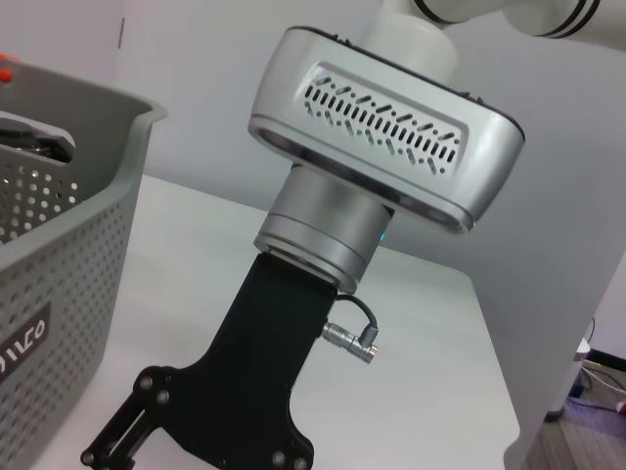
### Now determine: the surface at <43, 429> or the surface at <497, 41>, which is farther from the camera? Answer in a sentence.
Comparing the surface at <43, 429> with the surface at <497, 41>, the object at greater depth is the surface at <497, 41>.

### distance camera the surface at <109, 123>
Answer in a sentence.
The surface at <109, 123> is at a depth of 41.8 cm.

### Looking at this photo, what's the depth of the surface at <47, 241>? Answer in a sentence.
The distance from the camera to the surface at <47, 241> is 25.4 cm.

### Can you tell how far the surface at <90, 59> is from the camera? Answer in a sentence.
The range from the camera to the surface at <90, 59> is 87.7 cm.

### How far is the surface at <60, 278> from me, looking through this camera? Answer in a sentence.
The surface at <60, 278> is at a depth of 29.6 cm.

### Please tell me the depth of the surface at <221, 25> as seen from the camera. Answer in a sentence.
The surface at <221, 25> sits 86.0 cm from the camera.

